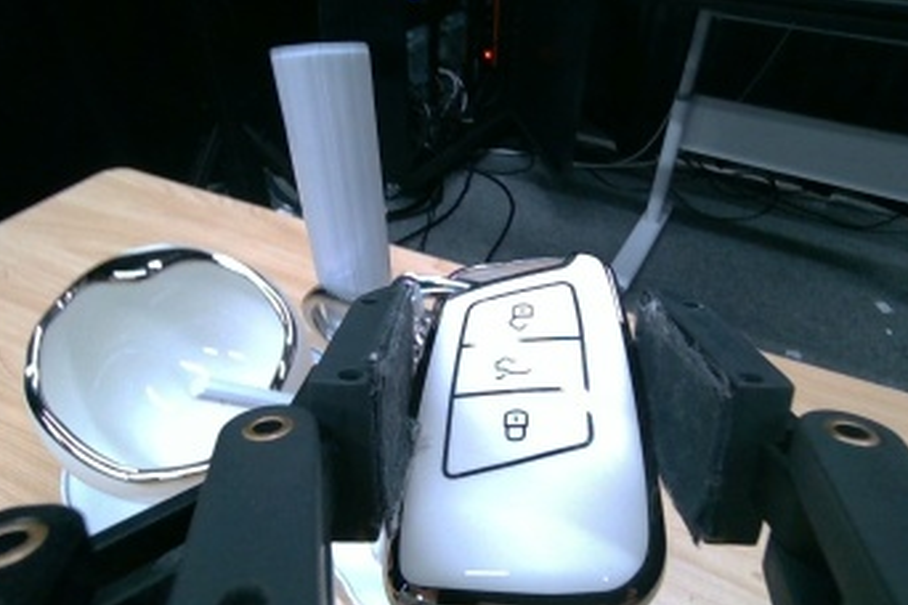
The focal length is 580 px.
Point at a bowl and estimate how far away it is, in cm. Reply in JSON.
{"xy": [155, 359], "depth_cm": 33.3}
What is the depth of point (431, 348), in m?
0.112
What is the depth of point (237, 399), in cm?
18.0
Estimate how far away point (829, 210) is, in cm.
179.3
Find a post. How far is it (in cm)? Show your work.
Position in the image: (330, 168)
Endpoints: (296, 175), (381, 167)
Size in pixels = sqrt((381 - 296)**2 + (175 - 167)**2) = 85 px
True size ~ 1.9 cm
Depth = focal length * true size / size in pixels = 580 * 1.9 / 85 = 13.0 cm
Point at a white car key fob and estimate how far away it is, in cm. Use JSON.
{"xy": [519, 452], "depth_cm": 8.8}
